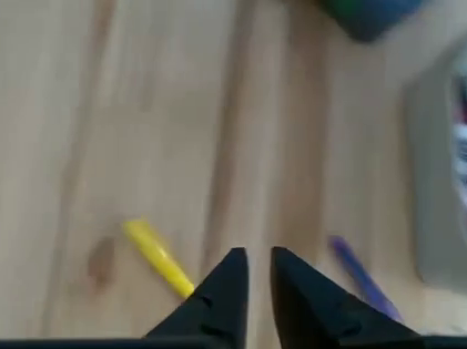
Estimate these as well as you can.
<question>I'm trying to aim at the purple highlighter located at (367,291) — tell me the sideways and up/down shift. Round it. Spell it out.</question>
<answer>nine centimetres right and ten centimetres down</answer>
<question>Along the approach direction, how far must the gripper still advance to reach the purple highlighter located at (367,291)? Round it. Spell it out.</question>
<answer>thirteen centimetres</answer>
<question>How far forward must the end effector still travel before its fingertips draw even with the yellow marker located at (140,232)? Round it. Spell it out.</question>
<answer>twelve centimetres</answer>
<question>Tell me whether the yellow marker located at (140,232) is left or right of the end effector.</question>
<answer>left</answer>
